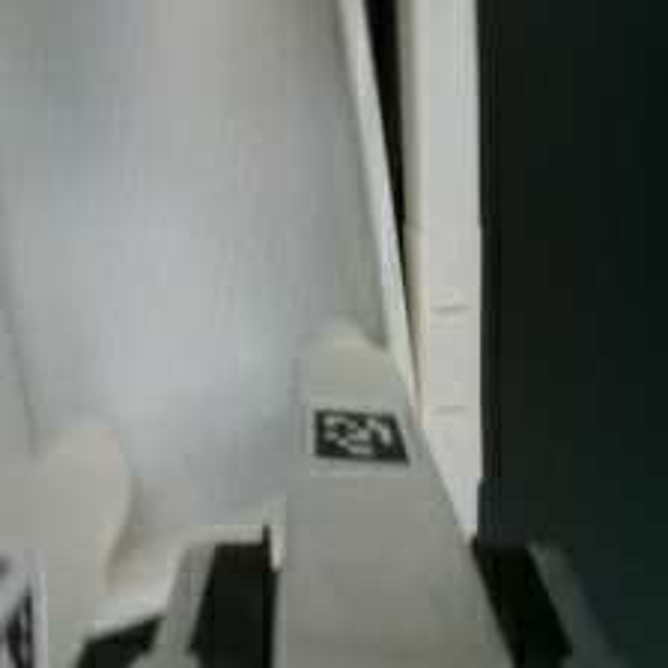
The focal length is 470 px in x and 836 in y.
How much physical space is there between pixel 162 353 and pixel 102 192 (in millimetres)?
40

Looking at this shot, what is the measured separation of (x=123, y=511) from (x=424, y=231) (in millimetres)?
127

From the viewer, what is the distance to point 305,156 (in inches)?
7.07

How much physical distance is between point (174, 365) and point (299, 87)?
78 millimetres

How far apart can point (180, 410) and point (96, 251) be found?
4.6 centimetres

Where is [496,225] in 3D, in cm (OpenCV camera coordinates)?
(6.3, -2.3, 18.9)

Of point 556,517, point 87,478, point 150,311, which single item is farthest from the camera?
point 556,517

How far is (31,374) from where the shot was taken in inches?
7.17

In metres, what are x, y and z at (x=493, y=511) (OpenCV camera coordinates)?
(0.066, 0.044, 0.202)

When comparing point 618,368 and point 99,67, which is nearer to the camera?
point 99,67

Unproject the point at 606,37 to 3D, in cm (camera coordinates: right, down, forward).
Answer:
(10.4, -6.4, 18.4)

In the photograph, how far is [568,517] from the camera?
0.20m

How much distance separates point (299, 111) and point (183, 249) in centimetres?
5.3

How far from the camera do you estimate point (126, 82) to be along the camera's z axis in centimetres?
17.3

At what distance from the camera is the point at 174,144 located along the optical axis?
17.7 centimetres

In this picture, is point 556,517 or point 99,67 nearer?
point 99,67

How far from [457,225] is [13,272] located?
6.43 inches

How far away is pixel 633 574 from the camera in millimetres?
210

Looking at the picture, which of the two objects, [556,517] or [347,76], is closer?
[347,76]

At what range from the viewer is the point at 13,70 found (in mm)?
170

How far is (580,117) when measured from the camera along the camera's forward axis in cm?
18.6

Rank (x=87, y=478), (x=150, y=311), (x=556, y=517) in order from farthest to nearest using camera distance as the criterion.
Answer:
(x=556, y=517)
(x=150, y=311)
(x=87, y=478)

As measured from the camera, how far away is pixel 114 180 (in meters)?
0.18
